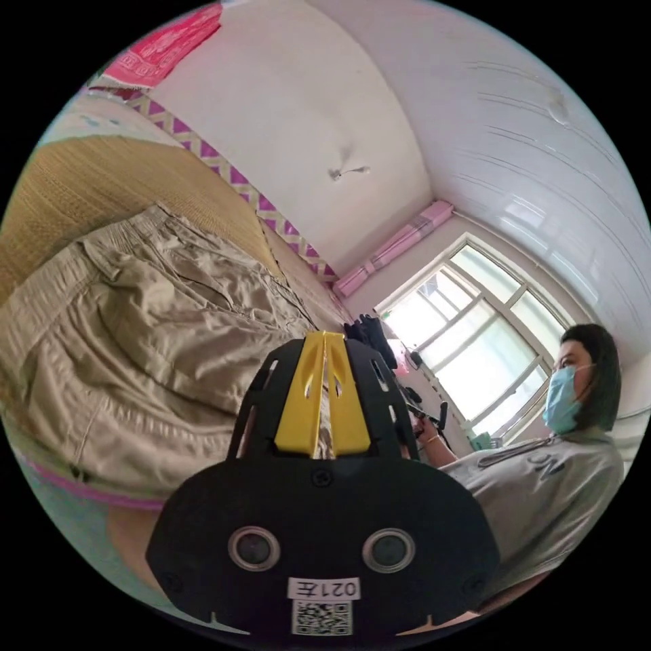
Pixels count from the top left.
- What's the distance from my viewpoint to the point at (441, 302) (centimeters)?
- The depth is 305.7 cm.
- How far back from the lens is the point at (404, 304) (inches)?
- The depth is 132.1 in.
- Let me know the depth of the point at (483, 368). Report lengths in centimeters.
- Its depth is about 233.3 cm.
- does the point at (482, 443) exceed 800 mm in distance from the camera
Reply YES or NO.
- YES
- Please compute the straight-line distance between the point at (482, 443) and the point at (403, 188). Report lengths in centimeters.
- It comes to 435.0 cm.
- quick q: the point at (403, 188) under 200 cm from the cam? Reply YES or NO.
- NO
